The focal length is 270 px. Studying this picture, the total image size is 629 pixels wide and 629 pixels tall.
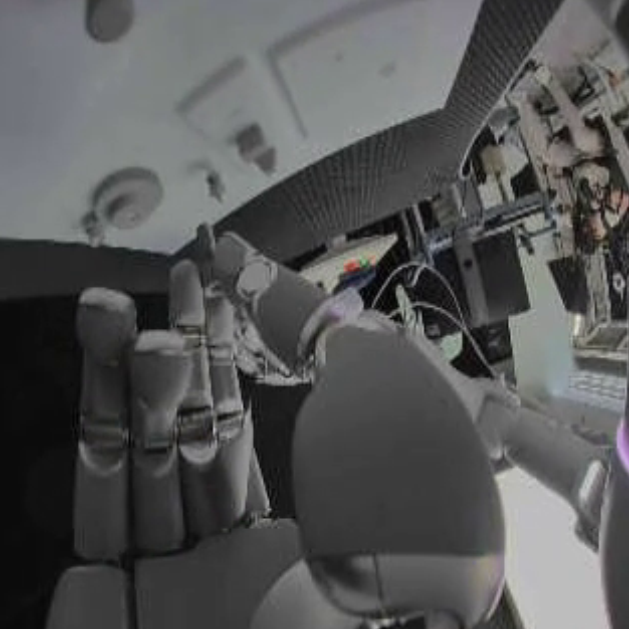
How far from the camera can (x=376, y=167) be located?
1.258ft

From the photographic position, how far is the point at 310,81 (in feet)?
0.60

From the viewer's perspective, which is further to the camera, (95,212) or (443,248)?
(443,248)

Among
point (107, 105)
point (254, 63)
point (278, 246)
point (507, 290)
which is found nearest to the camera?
point (107, 105)

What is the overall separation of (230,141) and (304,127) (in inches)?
2.75

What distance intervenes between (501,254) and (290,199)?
45.27 inches

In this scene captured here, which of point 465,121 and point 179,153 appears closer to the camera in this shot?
point 179,153

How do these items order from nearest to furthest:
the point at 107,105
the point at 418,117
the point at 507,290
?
the point at 107,105 → the point at 418,117 → the point at 507,290

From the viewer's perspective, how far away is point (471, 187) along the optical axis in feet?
3.46

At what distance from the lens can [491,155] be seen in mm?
1042

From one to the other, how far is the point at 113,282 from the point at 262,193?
240 millimetres

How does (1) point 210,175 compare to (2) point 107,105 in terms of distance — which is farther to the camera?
(1) point 210,175

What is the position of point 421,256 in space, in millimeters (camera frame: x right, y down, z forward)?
(481, -217, 1185)

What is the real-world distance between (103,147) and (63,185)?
4.2cm

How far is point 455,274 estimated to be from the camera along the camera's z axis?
1.18 meters

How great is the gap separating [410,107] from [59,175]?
32.1cm

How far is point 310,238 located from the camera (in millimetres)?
587

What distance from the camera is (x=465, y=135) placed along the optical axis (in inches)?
14.35

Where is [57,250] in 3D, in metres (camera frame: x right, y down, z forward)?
(-0.252, -0.064, 0.190)

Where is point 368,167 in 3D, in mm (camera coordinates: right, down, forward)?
(81, -170, 374)

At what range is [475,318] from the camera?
1.13 m

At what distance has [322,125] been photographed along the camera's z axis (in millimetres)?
242

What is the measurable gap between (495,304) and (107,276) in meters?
1.36
